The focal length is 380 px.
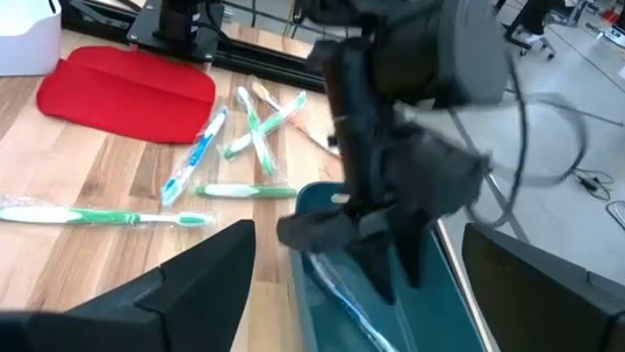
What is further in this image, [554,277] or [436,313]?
[436,313]

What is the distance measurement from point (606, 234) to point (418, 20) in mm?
2796

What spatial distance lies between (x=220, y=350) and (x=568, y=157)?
11.420ft

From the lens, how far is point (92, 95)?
18.45 inches

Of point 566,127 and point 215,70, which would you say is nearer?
point 215,70

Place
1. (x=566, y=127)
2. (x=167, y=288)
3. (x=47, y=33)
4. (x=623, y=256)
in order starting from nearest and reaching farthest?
1. (x=167, y=288)
2. (x=47, y=33)
3. (x=623, y=256)
4. (x=566, y=127)

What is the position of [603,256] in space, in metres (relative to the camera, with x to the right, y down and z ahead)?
(1.691, 0.466, 2.124)

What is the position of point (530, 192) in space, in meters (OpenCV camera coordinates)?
(1.381, 0.102, 2.338)

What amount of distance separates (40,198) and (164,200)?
10.9 cm

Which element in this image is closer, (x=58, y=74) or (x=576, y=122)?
(x=58, y=74)

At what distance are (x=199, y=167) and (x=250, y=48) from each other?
0.30m

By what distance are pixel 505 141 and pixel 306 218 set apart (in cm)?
284.0

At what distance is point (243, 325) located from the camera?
1.126 feet

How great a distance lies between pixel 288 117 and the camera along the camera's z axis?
22.70 inches

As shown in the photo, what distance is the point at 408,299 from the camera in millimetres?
400

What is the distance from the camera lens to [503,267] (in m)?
0.08

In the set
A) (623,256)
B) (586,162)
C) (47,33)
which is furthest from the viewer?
(586,162)

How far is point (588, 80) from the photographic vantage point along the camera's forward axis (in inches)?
176.87

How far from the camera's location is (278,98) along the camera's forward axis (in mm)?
608

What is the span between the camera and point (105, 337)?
0.05 meters

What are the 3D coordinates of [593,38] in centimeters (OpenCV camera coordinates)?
(411.5, -201.1, 532.7)

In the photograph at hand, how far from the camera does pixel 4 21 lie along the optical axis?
0.49 m

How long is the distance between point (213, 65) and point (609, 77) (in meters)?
6.10
